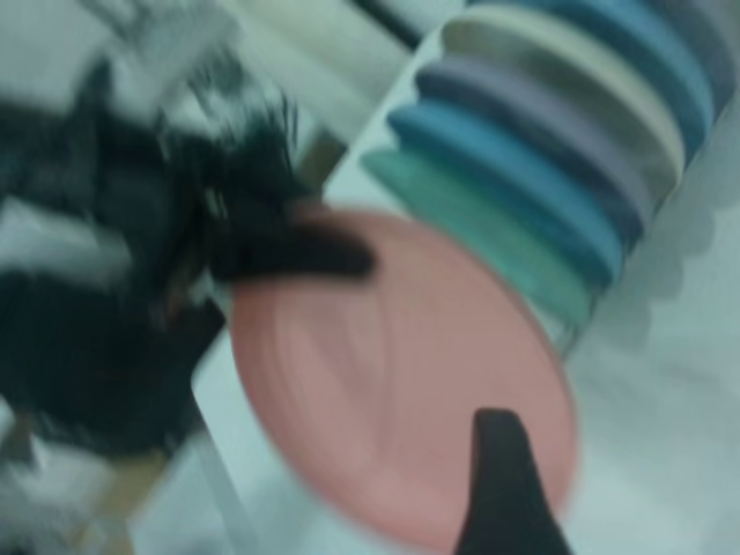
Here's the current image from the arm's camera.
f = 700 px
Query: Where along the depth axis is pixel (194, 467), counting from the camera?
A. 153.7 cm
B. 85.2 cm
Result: B
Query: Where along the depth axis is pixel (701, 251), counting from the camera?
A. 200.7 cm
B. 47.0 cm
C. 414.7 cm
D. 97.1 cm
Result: B
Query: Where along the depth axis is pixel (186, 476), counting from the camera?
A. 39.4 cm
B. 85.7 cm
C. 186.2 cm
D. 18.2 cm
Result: B
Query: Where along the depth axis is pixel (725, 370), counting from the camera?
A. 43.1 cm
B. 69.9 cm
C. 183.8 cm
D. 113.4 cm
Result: A
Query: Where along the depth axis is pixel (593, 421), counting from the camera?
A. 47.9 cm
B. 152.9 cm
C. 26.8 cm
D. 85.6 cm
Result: A
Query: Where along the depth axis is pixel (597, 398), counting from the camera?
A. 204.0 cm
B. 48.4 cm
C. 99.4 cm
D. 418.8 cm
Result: B
